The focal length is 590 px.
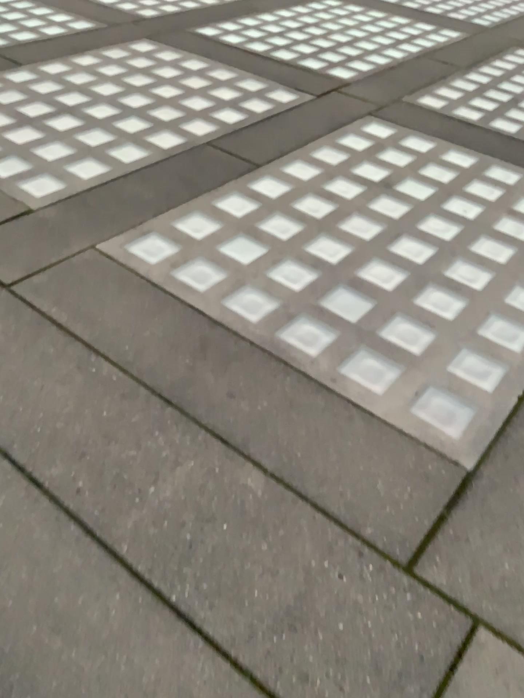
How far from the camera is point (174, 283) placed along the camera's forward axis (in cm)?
232

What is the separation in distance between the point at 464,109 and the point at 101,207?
2.76 m

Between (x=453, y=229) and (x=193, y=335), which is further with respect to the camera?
(x=453, y=229)

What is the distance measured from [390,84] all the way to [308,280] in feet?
8.92

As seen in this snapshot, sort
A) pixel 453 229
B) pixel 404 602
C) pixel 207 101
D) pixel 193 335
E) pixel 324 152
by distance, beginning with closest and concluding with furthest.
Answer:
1. pixel 404 602
2. pixel 193 335
3. pixel 453 229
4. pixel 324 152
5. pixel 207 101

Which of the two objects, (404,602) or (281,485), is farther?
(281,485)

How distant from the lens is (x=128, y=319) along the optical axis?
213 centimetres

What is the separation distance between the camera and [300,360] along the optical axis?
79.6 inches

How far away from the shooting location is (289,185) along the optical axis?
304 cm

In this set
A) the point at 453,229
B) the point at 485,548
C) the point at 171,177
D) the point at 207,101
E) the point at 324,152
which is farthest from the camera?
the point at 207,101

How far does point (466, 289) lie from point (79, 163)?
203 cm

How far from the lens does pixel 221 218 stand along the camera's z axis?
9.00 feet

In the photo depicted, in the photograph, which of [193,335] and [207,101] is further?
[207,101]

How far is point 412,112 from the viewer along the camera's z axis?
4.01m

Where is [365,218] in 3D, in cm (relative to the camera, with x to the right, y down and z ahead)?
(51, -60, 284)

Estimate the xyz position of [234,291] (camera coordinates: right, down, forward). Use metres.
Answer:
(-0.10, -0.20, 2.32)

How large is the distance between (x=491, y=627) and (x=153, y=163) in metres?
2.61

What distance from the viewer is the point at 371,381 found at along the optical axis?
1979 millimetres

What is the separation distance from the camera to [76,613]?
4.40ft

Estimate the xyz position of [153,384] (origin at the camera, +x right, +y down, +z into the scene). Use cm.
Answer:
(-35, 14, 190)

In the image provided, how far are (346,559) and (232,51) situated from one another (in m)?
4.30

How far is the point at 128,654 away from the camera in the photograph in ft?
4.21

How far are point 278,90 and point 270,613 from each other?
3.64m
